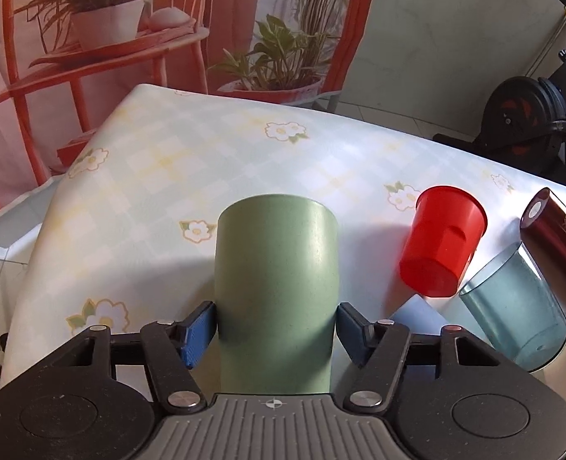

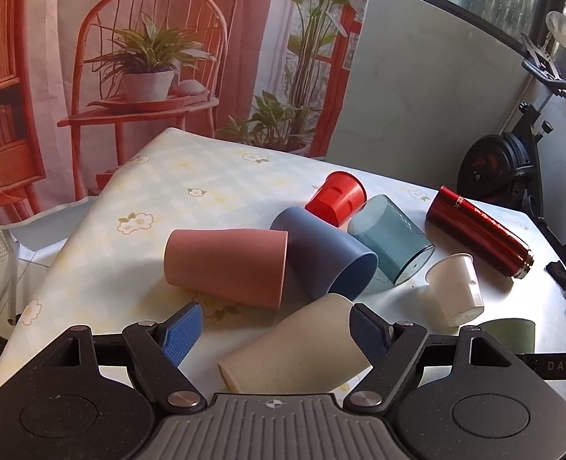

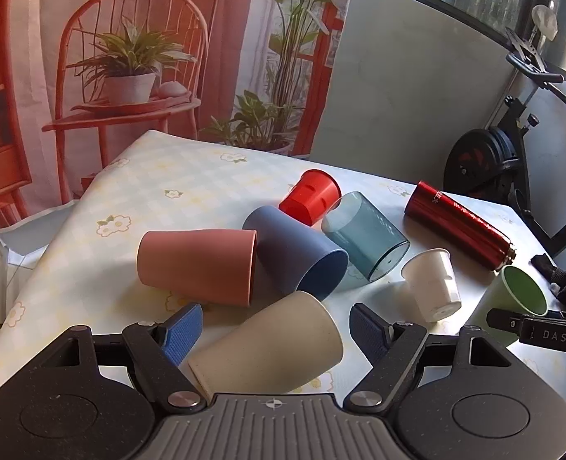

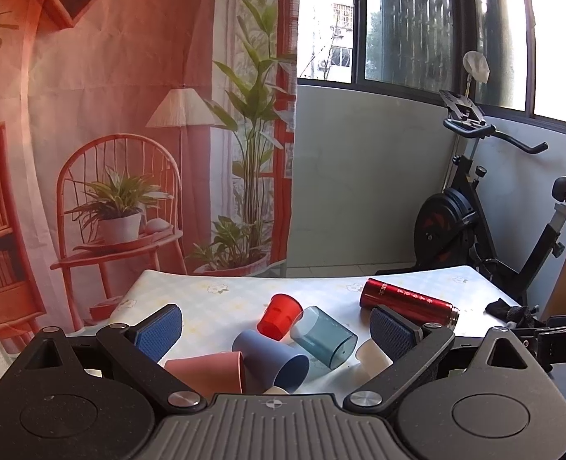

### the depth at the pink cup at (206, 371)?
~35.2 cm

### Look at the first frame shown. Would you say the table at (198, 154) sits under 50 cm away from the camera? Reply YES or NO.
YES

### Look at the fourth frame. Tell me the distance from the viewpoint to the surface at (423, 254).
~151.2 cm

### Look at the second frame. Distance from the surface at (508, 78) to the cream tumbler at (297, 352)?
~173.2 cm

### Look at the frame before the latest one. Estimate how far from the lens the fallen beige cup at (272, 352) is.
~19.7 cm

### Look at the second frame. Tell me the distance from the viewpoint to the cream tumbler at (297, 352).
~19.3 cm

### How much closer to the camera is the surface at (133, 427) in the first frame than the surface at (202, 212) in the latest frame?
99.7 cm

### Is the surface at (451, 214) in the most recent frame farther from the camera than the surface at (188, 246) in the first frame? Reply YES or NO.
YES

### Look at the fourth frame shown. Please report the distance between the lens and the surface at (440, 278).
~71.6 cm

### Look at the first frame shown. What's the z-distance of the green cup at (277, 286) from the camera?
~12.5 cm

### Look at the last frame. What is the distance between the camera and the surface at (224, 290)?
~63.7 cm

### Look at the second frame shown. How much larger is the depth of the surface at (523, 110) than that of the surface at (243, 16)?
~25.8 cm

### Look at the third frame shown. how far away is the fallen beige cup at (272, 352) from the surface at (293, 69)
~95.4 cm

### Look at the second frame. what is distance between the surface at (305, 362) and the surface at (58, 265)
~26.8 cm

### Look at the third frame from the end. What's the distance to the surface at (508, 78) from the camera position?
~113.2 cm

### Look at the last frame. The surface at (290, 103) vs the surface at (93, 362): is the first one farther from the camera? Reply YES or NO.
YES

